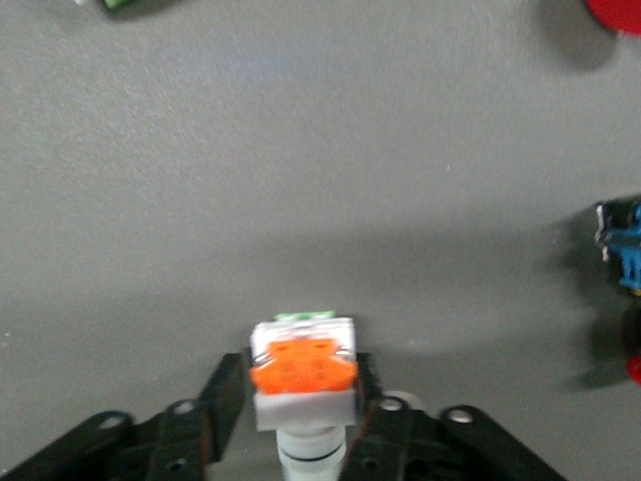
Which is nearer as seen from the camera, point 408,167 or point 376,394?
point 376,394

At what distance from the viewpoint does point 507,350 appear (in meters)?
0.17

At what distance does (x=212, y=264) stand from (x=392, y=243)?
0.242 ft

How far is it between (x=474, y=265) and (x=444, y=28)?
0.302 feet

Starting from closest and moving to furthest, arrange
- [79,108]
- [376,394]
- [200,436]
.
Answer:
[200,436]
[376,394]
[79,108]

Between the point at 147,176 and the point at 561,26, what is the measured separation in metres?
0.17

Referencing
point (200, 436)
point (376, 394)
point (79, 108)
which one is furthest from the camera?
point (79, 108)

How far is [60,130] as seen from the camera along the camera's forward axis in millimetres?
149

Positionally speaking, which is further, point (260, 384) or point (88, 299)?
point (88, 299)

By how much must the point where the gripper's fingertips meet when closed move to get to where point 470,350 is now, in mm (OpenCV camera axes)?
(73, -17, 2)

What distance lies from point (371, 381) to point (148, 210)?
0.353 feet

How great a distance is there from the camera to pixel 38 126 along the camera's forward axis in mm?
149

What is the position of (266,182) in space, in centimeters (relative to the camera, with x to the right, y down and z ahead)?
(-2.2, -2.4, 15.3)

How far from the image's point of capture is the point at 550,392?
17.0cm

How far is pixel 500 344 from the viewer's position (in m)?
0.17

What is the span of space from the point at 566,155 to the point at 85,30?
19.0cm

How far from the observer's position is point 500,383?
0.555ft

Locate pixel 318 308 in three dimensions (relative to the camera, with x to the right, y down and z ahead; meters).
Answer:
(-0.002, 0.026, 0.162)

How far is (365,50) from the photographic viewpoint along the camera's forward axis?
14.5 centimetres

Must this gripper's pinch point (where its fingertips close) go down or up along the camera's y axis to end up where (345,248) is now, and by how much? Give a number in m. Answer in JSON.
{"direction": "up", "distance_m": 0.061}

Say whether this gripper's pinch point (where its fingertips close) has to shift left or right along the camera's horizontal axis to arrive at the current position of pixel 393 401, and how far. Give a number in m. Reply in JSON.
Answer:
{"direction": "right", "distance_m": 0.031}

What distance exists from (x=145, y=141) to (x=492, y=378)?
0.573ft

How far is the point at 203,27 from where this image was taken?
0.14 meters

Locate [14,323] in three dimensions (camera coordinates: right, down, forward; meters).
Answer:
(-0.131, 0.033, 0.163)

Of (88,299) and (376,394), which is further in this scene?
(88,299)

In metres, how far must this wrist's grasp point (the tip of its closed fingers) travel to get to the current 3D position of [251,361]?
0.02

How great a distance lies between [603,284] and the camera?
161 millimetres
